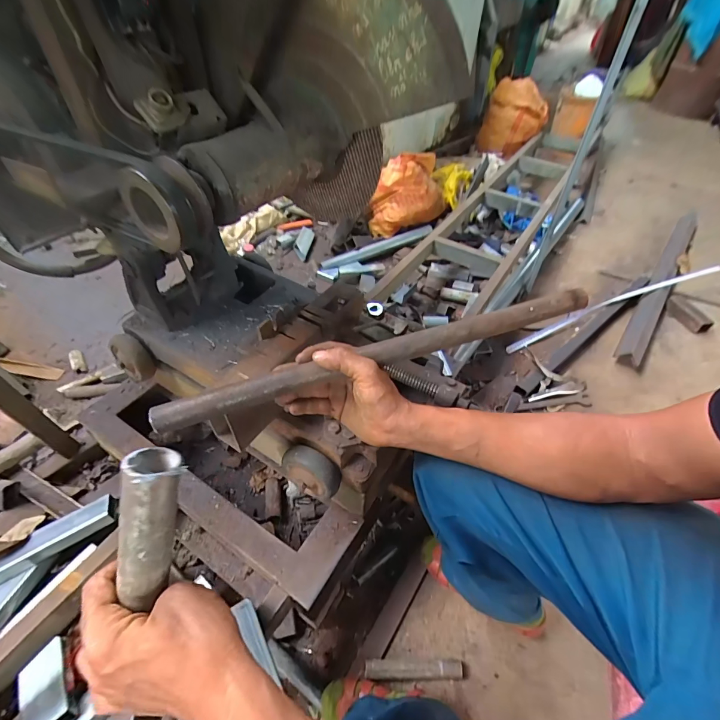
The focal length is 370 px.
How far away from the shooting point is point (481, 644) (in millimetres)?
692

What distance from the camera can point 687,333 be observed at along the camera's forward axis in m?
1.276

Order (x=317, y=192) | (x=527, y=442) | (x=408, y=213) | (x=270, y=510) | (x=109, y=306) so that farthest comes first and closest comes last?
(x=408, y=213)
(x=109, y=306)
(x=270, y=510)
(x=317, y=192)
(x=527, y=442)

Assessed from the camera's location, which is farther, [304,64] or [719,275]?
[719,275]

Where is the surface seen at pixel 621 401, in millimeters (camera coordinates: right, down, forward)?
(751, 119, 1068)

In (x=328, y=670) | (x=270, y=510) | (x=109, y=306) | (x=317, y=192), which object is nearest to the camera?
(x=317, y=192)

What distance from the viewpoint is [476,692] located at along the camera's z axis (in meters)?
0.644

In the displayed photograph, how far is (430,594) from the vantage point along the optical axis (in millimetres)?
736

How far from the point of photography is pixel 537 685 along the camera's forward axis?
0.653 meters

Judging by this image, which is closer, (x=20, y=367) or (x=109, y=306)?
(x=20, y=367)

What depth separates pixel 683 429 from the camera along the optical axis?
31.8cm

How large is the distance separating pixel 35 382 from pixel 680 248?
2490mm

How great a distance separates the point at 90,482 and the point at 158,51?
2.784 feet

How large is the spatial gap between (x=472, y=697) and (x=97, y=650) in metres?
0.674

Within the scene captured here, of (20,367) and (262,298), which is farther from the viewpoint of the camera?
(20,367)

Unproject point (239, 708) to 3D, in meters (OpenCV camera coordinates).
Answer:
(-0.071, 0.206, 0.220)

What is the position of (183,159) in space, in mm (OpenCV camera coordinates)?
(-181, -206, 383)

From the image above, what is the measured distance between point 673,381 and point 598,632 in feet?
3.523

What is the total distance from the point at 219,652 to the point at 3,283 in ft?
5.711

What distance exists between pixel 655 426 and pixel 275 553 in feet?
1.747

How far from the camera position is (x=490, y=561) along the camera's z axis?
1.436 ft

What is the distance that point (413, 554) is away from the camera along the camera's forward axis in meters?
0.774

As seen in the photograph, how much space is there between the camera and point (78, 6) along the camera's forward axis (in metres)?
0.362
